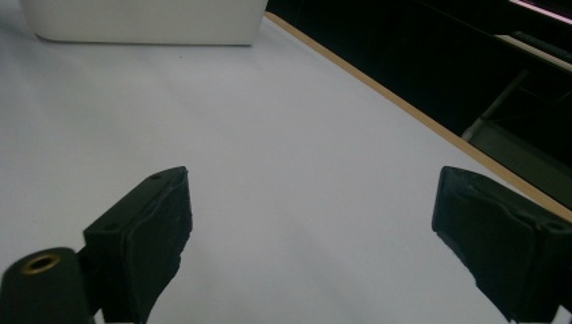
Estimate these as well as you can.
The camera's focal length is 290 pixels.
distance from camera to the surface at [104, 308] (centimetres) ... 6.3
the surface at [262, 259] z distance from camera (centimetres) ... 18.7
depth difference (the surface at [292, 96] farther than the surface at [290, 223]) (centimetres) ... 14.9
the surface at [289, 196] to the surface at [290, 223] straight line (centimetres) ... 2.6
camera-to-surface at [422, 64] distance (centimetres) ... 169.5
